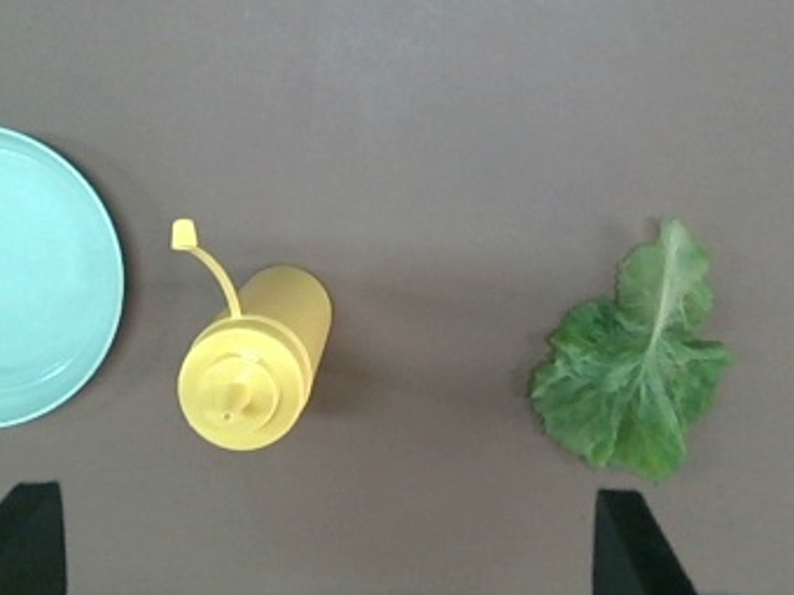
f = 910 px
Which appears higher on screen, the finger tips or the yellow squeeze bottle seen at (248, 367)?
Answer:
the yellow squeeze bottle seen at (248, 367)
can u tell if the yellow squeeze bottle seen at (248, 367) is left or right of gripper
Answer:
left
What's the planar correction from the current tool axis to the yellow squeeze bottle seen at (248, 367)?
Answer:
left: 57 millimetres; down: 57 millimetres
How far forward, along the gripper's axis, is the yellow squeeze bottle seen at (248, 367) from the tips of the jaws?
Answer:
about 257 millimetres
